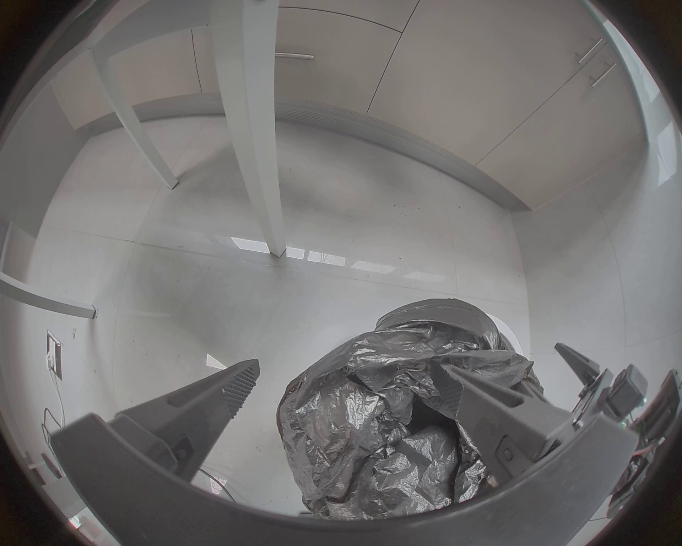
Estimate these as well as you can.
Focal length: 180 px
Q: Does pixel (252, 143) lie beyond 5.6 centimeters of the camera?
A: yep
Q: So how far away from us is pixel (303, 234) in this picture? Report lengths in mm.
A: 379 millimeters
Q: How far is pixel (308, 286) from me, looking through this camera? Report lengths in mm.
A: 353 millimeters
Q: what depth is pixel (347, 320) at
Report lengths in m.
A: 0.354 meters
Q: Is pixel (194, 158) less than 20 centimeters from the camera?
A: nope
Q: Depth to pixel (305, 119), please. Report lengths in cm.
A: 45.6 centimeters
